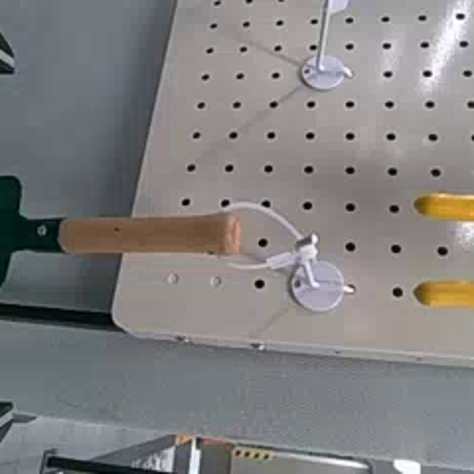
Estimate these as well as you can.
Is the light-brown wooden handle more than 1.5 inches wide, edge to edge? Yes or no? No.
